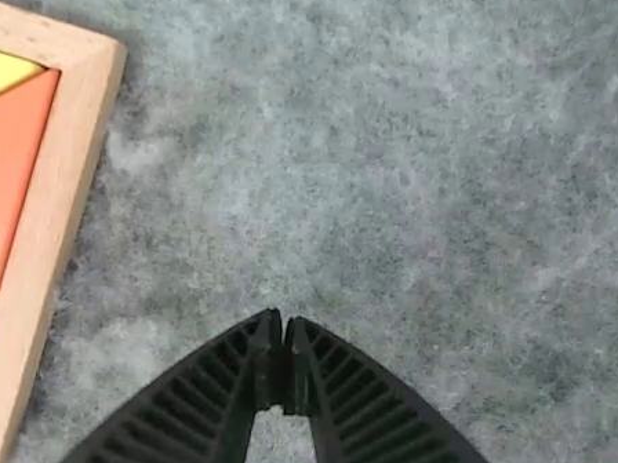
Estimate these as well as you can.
<question>What's the camera's distance to the spot at pixel column 6, row 131? Reply in plain English.</question>
<answer>That's 13.6 cm.</answer>
<question>quick q: the spot at pixel column 537, row 70 farther from cam than the spot at pixel column 406, row 398?</question>
<answer>Yes.</answer>
<question>What's the depth to the spot at pixel column 585, row 70? Reply in plain English.</question>
<answer>The camera is 15.0 cm from the spot at pixel column 585, row 70.</answer>
<question>Based on this photo, what's the distance between the spot at pixel column 537, row 70 and the spot at pixel column 360, row 190? Reply in plain English.</question>
<answer>About 5.2 cm, straight-line.</answer>
